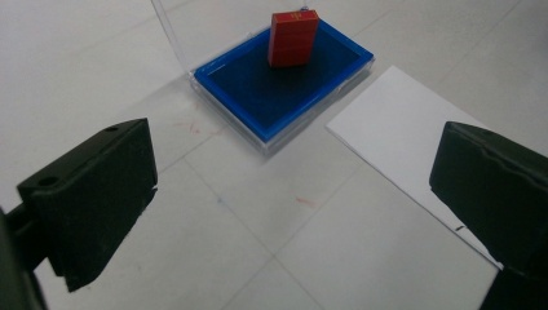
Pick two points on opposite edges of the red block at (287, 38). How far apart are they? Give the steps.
Physical span: about 3.4 cm
Edge pixels: (269, 38), (313, 38)
Span in pixels = 313 - 269 = 44 px
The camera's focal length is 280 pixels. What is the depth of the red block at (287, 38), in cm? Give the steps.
Depth = focal length * physical span / span in pixels = 280 * 3.4 / 44 = 21.6 cm
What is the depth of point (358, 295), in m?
0.166
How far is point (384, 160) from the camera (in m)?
0.213
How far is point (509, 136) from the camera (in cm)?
23.8
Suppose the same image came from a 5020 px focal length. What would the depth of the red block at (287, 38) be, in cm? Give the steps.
Depth = focal length * physical span / span in pixels = 5020 * 3.4 / 44 = 387.9 cm
